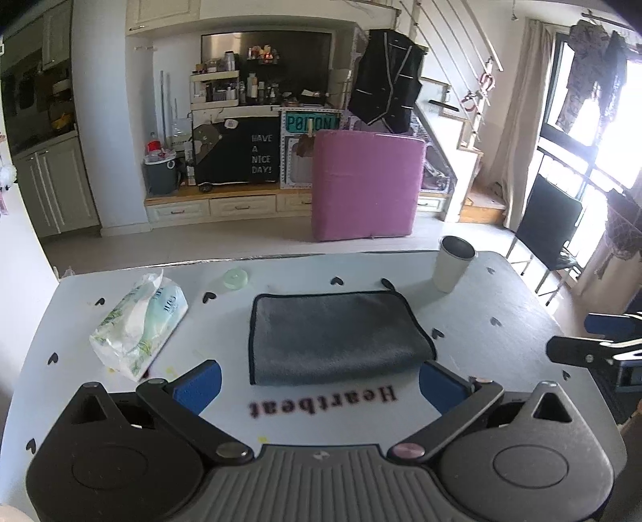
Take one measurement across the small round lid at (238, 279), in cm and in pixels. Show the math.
Actual span: about 5.3 cm
Edge pixels: (222, 279), (248, 279)
Apparent span = 248 - 222 = 26 px
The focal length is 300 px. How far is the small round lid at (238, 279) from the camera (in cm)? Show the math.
Distance from the camera = focal length * actual span / apparent span = 300 * 5.3 / 26 = 61.2 cm
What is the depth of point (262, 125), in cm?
172.9
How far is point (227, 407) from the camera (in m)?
0.394
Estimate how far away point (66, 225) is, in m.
1.770
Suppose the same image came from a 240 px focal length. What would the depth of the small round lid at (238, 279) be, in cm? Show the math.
Distance from the camera = focal length * actual span / apparent span = 240 * 5.3 / 26 = 48.9 cm
